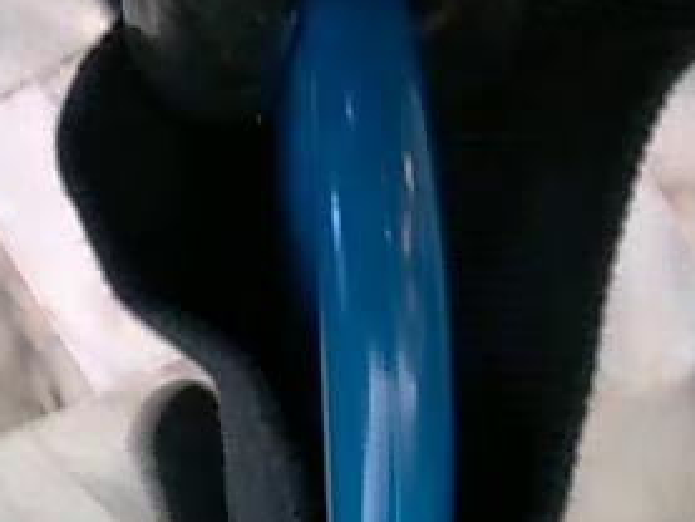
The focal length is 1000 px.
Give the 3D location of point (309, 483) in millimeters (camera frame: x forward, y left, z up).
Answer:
(80, 3, -17)

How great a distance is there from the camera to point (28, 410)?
3.390 ft

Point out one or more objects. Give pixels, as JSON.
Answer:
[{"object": "blue hanger", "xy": [357, 304]}]

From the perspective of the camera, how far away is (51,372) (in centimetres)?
100.3

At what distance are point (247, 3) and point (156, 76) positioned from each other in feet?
0.04

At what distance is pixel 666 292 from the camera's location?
2.932ft

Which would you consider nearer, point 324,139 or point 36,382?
point 324,139

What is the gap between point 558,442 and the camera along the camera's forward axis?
0.299 ft

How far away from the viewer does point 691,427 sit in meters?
0.97

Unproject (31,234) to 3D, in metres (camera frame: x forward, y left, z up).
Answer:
(0.917, 0.290, 0.025)

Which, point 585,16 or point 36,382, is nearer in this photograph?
point 585,16

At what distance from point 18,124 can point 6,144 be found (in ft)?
0.08

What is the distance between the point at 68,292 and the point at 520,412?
0.91 metres

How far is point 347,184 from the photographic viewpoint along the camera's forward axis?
0.226 feet

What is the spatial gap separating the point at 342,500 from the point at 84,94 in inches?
1.49

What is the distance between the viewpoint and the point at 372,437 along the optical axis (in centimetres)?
7.4

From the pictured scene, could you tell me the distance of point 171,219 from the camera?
0.267 ft
